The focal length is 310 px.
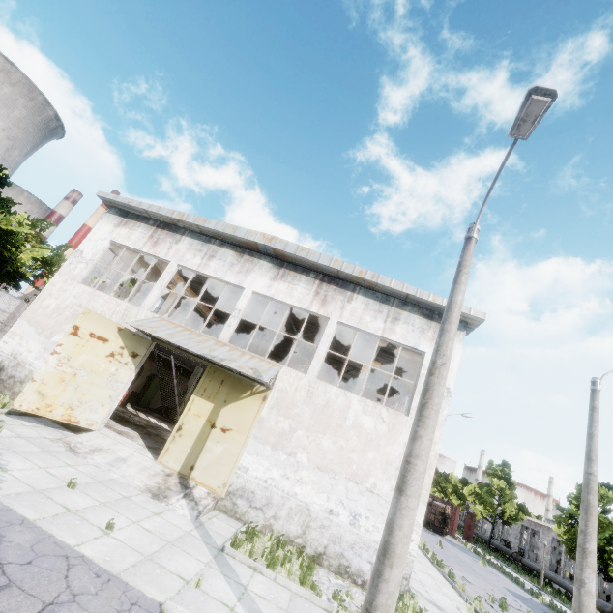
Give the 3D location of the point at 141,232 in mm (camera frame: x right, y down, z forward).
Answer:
(-8386, -3769, 15820)

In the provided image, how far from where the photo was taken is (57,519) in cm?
621

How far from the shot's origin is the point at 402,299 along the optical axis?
13.4 metres

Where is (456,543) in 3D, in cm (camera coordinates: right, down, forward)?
(1480, 2331, 3030)

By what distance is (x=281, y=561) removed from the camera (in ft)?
28.0

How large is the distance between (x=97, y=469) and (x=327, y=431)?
24.4 feet

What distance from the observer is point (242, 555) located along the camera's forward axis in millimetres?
7830

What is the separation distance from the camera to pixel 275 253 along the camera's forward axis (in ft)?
48.1

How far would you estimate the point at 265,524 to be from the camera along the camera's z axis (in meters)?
10.3

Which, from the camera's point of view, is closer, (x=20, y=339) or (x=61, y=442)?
(x=61, y=442)

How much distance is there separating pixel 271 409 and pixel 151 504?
462 cm

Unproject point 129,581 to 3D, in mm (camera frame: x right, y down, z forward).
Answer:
(-3072, 4777, 5384)

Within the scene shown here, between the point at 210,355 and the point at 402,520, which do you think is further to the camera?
the point at 210,355

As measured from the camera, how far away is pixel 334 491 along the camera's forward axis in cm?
1059

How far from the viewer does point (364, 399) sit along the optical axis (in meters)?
11.8

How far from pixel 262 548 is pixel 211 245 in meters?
12.3

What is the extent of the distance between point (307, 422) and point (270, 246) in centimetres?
775

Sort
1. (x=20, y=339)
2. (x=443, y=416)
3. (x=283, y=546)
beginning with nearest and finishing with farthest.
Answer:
(x=283, y=546)
(x=443, y=416)
(x=20, y=339)

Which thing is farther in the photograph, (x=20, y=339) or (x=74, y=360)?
(x=20, y=339)

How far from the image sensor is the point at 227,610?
18.9ft

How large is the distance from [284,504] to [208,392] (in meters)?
4.90

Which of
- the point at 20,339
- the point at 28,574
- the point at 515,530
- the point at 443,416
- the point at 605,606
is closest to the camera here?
the point at 28,574

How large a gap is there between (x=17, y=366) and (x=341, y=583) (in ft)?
49.3
